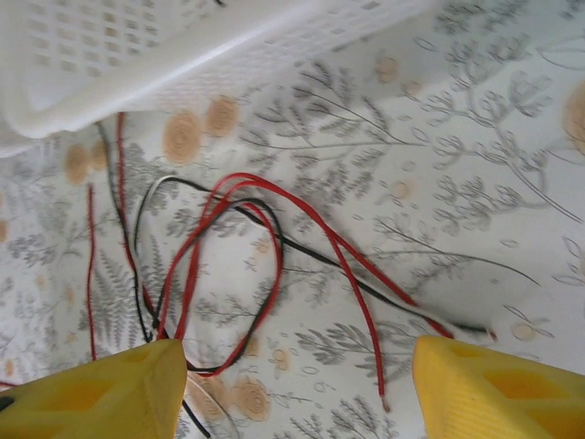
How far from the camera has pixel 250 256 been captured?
0.800 feet

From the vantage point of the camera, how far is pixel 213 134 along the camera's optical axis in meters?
0.259

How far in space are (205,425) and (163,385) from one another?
0.224m

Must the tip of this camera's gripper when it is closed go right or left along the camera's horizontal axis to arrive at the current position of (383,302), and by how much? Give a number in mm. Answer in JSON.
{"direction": "right", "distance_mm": 48}

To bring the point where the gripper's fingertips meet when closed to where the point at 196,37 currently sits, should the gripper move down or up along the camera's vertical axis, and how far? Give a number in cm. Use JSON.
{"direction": "up", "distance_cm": 9.8}

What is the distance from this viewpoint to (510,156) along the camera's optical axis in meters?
0.168

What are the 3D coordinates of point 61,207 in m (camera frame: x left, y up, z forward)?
(0.239, 0.012, 0.362)

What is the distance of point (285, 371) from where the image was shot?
0.231 metres

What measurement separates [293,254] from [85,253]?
0.762 feet

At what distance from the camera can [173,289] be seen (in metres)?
0.282

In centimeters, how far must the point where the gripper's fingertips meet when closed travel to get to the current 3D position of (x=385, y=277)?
11.6

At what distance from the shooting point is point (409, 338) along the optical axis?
192mm

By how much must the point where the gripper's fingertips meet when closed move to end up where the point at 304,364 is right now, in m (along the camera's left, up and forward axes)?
(-0.005, -0.056, 0.131)

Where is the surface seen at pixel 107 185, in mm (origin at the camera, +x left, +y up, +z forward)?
(171, 31, 323)

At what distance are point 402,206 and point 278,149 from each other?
0.288 ft

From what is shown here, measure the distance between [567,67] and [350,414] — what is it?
0.210 m

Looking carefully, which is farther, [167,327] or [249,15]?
[167,327]

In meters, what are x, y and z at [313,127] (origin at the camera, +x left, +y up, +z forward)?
(-0.011, 0.056, 0.220)

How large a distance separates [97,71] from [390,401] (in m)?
0.271

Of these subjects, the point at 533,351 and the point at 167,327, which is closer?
the point at 533,351

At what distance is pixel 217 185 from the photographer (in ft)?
0.841

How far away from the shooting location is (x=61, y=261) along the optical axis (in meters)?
0.363

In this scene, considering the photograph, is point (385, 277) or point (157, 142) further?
point (157, 142)

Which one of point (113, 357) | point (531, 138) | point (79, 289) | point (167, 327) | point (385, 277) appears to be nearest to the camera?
point (113, 357)

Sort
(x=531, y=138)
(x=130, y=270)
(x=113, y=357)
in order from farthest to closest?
(x=130, y=270) > (x=531, y=138) > (x=113, y=357)

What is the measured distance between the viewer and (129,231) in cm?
30.8

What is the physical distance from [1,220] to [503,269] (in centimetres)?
52.5
